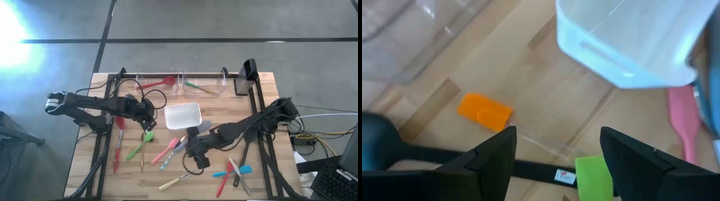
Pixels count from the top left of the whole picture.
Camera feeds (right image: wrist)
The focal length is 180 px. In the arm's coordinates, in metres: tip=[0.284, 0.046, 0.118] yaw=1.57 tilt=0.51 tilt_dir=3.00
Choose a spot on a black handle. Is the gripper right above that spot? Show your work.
Black handle: pixel (530, 168)
Going straight down, the gripper lands at: (543, 132)
Gap right in the picture ~ -0.016 m
Gap up in the picture ~ -0.043 m
Picture right, in the arm's axes = (cos(yaw), sin(yaw)) = (cos(1.57), sin(1.57)) = (0.001, 1.000)
Picture up, in the arm's axes = (-sin(yaw), cos(yaw)) = (-1.000, 0.001)
Move = gap right * picture right + gap up * picture up = -0.016 * (0.001, 1.000) + (-0.043) * (-1.000, 0.001) = (0.043, -0.016) m
Target = tip + move = (0.284, 0.046) + (0.043, -0.016) = (0.327, 0.030) m
Length of the move = sqrt(0.043**2 + (-0.016)**2) = 0.046 m
Lined up (within 0.02 m)? 0.046 >= 0.02, so no
